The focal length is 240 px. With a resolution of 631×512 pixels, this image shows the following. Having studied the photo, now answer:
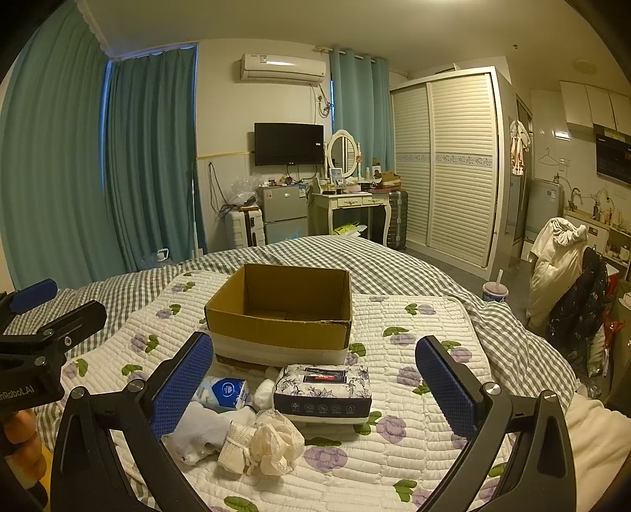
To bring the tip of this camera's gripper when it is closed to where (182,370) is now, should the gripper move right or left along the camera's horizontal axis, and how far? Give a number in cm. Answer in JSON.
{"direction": "left", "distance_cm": 5.2}

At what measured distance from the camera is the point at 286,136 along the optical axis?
216.6 centimetres

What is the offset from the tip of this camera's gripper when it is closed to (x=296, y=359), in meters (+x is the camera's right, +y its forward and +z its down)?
(-0.029, 0.214, 0.106)

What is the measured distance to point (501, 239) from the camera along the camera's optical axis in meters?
1.825

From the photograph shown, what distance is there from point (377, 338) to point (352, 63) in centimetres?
304.2

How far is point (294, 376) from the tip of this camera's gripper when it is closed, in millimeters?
187

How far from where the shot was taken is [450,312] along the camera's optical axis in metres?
0.489

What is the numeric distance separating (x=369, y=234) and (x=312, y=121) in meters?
1.443

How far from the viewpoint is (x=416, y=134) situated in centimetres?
235.8

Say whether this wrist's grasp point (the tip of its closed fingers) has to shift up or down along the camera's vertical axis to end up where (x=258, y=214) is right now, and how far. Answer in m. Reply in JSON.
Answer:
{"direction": "up", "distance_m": 0.453}

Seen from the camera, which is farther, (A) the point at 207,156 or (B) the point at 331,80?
(B) the point at 331,80

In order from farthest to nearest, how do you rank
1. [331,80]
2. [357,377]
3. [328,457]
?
[331,80], [357,377], [328,457]

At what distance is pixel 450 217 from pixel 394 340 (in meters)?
2.291

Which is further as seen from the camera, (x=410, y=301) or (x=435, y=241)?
(x=435, y=241)

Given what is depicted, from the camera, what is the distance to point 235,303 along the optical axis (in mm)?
451

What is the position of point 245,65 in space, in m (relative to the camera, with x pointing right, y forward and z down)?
(-0.649, 1.625, -1.855)

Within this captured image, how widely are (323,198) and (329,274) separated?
74.59 inches

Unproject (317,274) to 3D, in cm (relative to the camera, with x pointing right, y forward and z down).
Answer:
(0.4, 49.5, 2.0)

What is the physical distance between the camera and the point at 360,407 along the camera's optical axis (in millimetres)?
243

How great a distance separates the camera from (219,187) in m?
2.115

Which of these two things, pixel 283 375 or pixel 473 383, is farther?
pixel 283 375

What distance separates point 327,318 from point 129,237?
7.449 ft

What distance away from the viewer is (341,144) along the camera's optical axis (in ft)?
8.001

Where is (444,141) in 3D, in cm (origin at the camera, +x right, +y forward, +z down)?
(133.6, 203.2, -127.0)

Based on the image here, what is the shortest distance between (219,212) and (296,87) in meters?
1.560

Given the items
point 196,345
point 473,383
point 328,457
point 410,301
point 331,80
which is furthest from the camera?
point 331,80

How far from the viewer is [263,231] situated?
2.019m
